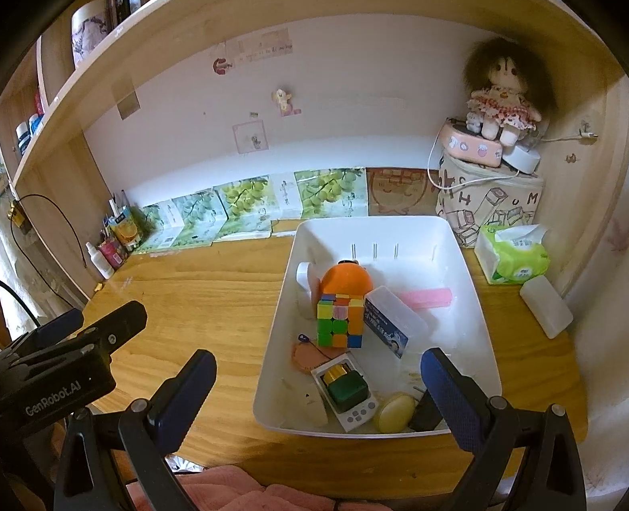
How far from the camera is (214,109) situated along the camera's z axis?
43.6 cm

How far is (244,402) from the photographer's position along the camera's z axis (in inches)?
10.85

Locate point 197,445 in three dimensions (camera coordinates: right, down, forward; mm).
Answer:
(-162, 251, 228)

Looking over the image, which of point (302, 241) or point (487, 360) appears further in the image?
point (302, 241)

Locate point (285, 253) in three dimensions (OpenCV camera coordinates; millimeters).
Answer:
(-58, -3, 487)

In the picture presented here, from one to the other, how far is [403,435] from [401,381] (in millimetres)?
109

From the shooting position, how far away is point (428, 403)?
21.7cm

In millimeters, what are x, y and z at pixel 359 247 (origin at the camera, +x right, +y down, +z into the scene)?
(78, -14, 422)

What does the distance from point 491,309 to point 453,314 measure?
0.085 m

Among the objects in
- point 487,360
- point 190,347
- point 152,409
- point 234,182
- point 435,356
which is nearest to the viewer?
point 152,409

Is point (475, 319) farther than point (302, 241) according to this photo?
No

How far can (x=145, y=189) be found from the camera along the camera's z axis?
1.941 feet

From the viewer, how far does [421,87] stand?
35.6cm

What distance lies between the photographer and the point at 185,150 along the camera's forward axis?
508 mm

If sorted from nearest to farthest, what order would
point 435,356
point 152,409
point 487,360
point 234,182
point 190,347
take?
point 152,409, point 435,356, point 487,360, point 190,347, point 234,182

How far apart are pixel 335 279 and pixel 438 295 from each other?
0.524 feet

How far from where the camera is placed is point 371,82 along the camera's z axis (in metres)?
0.371

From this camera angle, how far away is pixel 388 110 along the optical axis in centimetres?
40.3

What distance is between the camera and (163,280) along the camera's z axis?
1.636ft

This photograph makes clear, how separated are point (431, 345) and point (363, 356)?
97 mm

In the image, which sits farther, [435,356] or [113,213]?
[113,213]

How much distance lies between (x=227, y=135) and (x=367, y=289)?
44.1 cm

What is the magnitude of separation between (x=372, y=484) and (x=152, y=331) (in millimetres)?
451
